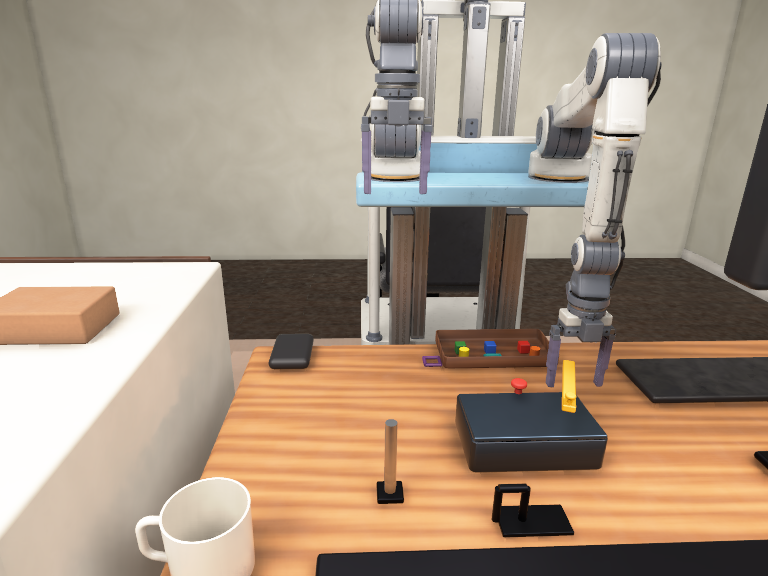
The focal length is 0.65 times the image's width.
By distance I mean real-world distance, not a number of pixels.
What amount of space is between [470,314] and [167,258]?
0.982 m

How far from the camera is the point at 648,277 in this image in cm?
399.2

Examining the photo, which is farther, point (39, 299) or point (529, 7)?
point (529, 7)

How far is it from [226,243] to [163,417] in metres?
3.517

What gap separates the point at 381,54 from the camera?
74.8 centimetres

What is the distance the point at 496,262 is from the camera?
136.3 cm

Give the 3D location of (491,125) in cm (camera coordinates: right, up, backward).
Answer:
(85.3, 129.0, -401.0)

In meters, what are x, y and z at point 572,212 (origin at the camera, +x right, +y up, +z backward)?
(1.603, 0.642, -4.296)

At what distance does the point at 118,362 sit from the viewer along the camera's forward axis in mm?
811

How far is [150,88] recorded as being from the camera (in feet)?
12.464

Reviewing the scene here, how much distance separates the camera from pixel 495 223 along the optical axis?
4.344ft

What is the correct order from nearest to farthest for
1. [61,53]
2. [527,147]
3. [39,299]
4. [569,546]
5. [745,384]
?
[569,546], [39,299], [745,384], [527,147], [61,53]

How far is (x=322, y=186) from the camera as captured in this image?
162.19 inches

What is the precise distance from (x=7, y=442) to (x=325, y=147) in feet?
11.910

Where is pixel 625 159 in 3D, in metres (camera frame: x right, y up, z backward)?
(0.365, 0.194, -0.763)

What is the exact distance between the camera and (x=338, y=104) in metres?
3.901

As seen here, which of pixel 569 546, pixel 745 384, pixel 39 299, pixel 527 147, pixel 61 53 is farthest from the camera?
pixel 61 53

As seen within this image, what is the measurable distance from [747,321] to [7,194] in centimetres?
489.5

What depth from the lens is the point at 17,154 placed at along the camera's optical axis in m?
3.461

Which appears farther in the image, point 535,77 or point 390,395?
point 535,77

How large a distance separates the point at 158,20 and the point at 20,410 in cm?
379.4

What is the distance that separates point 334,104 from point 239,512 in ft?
12.030
